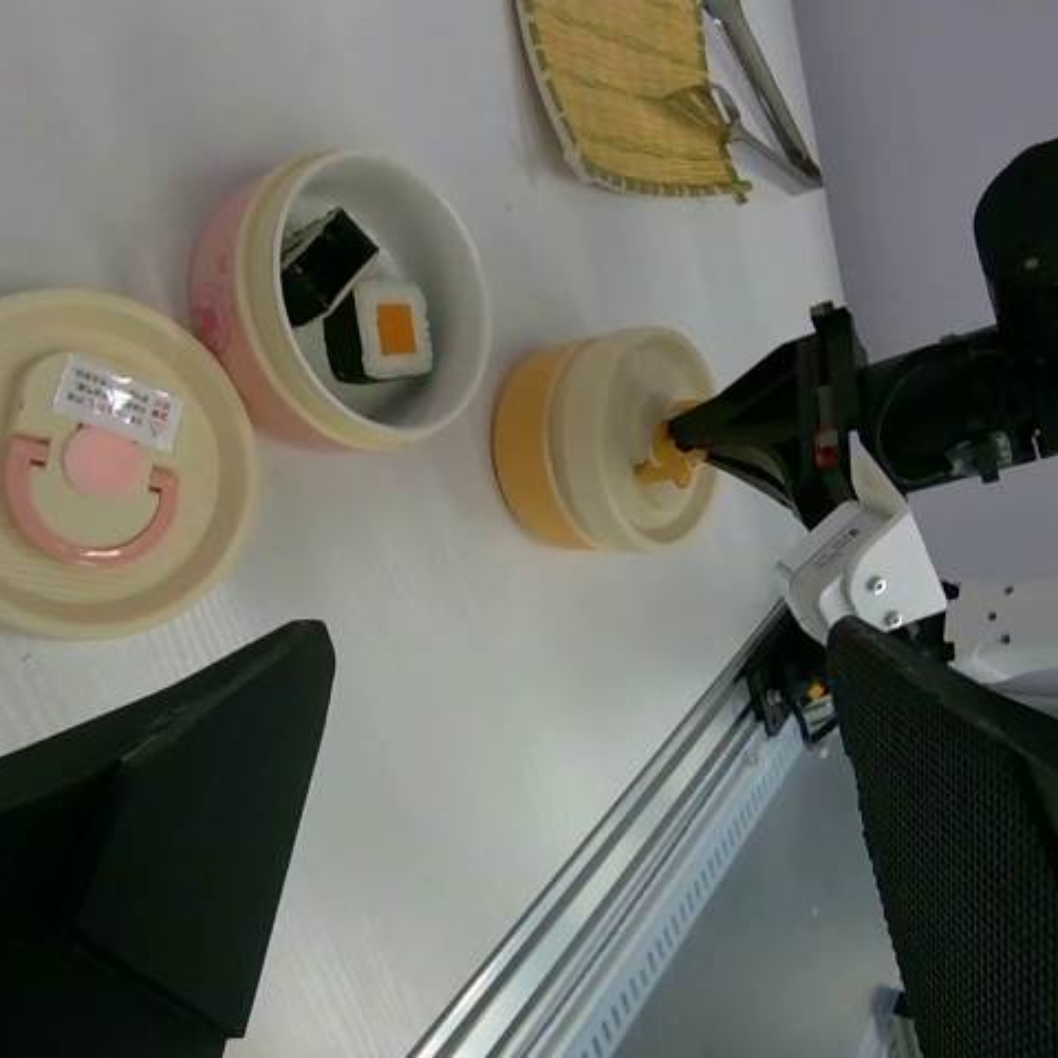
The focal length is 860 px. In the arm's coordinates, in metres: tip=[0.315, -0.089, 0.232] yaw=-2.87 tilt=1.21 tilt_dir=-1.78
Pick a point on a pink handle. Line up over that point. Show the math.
Pink handle: pixel (29, 452)
Spot straight below the gripper: (97, 632)
Gap right in the image ≈ -0.024 m
Gap up in the image ≈ 0.056 m
Image right, in the arm's axes = (cos(yaw), sin(yaw)) = (cos(-2.87), sin(-2.87)) = (-0.963, -0.268)
Image up, in the arm's axes = (-sin(yaw), cos(yaw)) = (0.268, -0.963)
Move = gap right * image right + gap up * image up = -0.024 * (-0.963, -0.268) + 0.056 * (0.268, -0.963) = (0.038, -0.047) m
Goal = tip + move = (0.315, -0.089) + (0.038, -0.047) = (0.353, -0.136) m
Length of the move = sqrt(0.038^2 + (-0.047)^2) = 0.060 m
Already lined up (within 0.02 m)? 0.060 >= 0.02, so no
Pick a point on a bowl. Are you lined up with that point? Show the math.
Bowl: pixel (278, 364)
Spot straight below the gripper: (97, 632)
Gap right in the image ≈ 0.045 m
Gap up in the image ≈ 0.093 m
Image right, in the arm's axes = (cos(yaw), sin(yaw)) = (cos(-2.87), sin(-2.87)) = (-0.963, -0.268)
Image up, in the arm's axes = (-sin(yaw), cos(yaw)) = (0.268, -0.963)
Move = gap right * image right + gap up * image up = 0.045 * (-0.963, -0.268) + 0.093 * (0.268, -0.963) = (-0.018, -0.102) m
Goal = tip + move = (0.315, -0.089) + (-0.018, -0.102) = (0.297, -0.191) m
Length of the move = sqrt((-0.018)^2 + (-0.102)^2) = 0.104 m
Lined up (within 0.02 m)? 0.104 >= 0.02, so no
